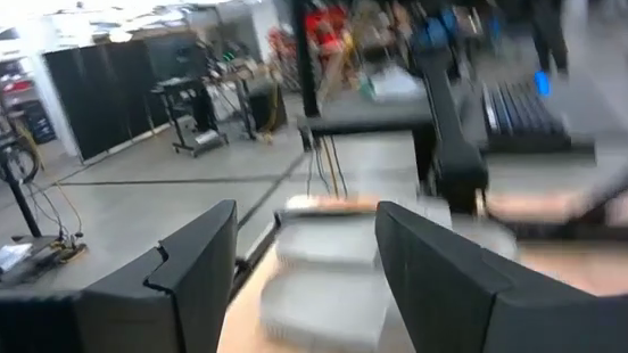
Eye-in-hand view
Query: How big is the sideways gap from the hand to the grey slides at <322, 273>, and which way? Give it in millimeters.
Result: Looks like 40 mm to the right.
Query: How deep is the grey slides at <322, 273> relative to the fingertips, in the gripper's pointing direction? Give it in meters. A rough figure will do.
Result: Close to 0.22 m.
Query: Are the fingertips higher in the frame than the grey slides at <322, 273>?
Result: Yes.
